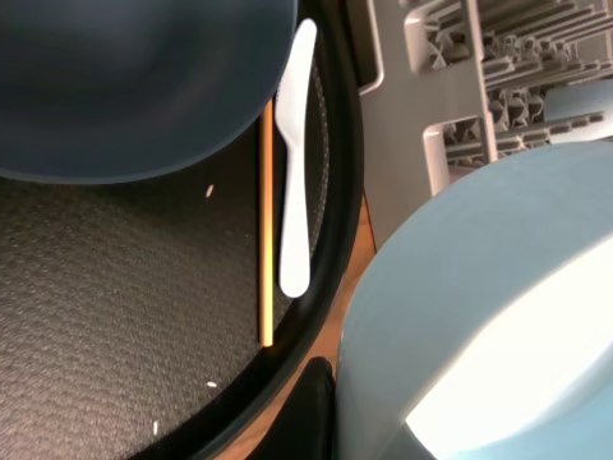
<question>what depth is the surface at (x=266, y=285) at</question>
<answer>Approx. 244 millimeters.</answer>
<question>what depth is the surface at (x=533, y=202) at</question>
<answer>Approx. 67 millimeters.</answer>
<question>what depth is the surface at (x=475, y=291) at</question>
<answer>Approx. 61 millimeters.</answer>
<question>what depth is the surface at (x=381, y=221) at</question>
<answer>Approx. 305 millimeters.</answer>
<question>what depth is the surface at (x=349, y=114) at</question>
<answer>Approx. 279 millimeters.</answer>
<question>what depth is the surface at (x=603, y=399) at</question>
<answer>Approx. 109 millimeters.</answer>
